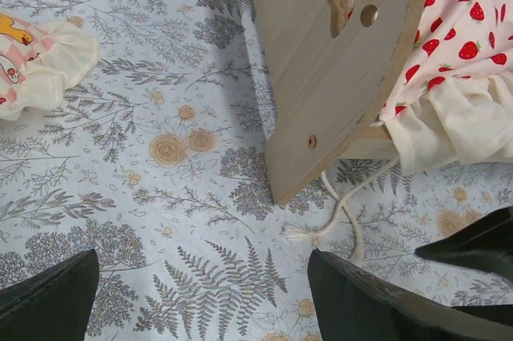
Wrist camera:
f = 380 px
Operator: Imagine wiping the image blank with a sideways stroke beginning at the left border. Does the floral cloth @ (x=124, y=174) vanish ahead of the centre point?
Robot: yes
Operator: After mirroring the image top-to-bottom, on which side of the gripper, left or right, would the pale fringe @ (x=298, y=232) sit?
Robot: right
